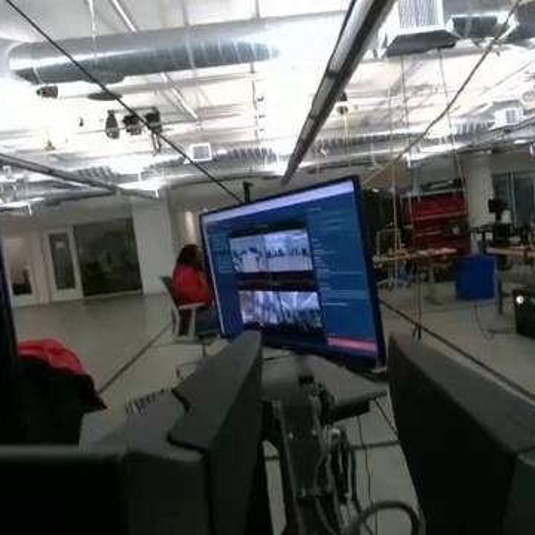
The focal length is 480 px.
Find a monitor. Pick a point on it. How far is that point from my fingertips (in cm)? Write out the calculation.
Where the fingertips would meet: at (326, 350), depth ≈ 10.9 cm
Monitor: at (287, 253), depth ≈ 126.3 cm
Forward = object depth - fingertip depth = 126.3 - 10.9 = 115.4 cm
Right of the fingertips ≈ 0.9 cm
Down from the fingertips ≈ -5.8 cm
Straight-line distance = √(forward² + right² + down²) = √(115.4² + 0.9² + (-5.8)²) = 115.5 cm
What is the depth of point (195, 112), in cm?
536.0
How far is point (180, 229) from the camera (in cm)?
601.7
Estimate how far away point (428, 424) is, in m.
0.08
